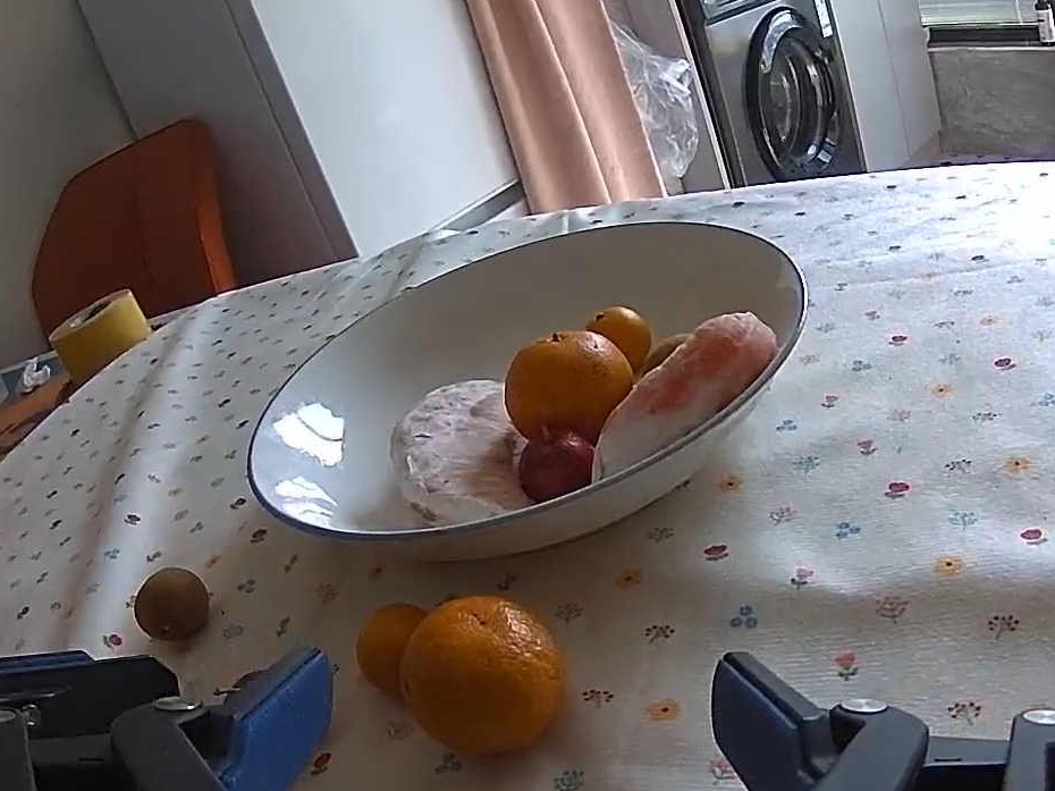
[request] To find the orange at (479,671) in the image after spotting the brown round fruit at (169,604), should I look left or right?
[reply] right
[request] In a depth visualization where nearer surfaces are drawn brighter, which would appear darker, the yellow tape roll at (107,327) or the orange at (479,671)?
[reply] the yellow tape roll
[request] Is it true that the yellow tape roll at (107,327) is closer to the camera than the brown round fruit at (169,604)?
[reply] no
[request] To widen the gap between the orange at (479,671) and the yellow tape roll at (107,327) by moving only the orange at (479,671), should it be shoved left or right in the image?
[reply] right
[request] Sorting the brown round fruit at (169,604) and the yellow tape roll at (107,327) by pixel row counted from the top, largest first, which ends up first in the list: the yellow tape roll at (107,327) or the brown round fruit at (169,604)?
[reply] the brown round fruit
[request] Trimming the image upward from its lower edge, which of the orange at (479,671) or the yellow tape roll at (107,327) is the last to be trimmed off?
[reply] the yellow tape roll
